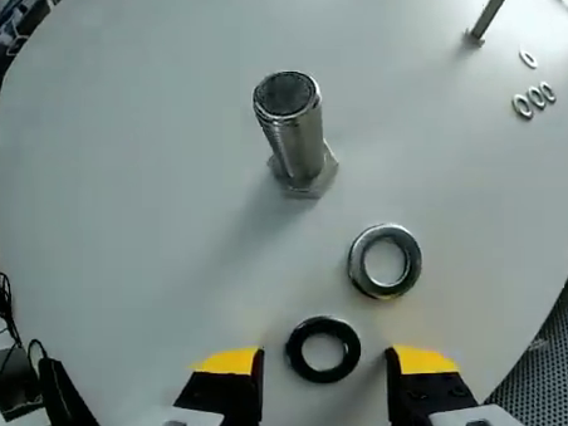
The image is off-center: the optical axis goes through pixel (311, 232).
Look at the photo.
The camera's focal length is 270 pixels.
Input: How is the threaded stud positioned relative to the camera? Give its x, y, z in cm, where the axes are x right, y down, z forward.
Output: (-1.0, -3.0, 7.7)
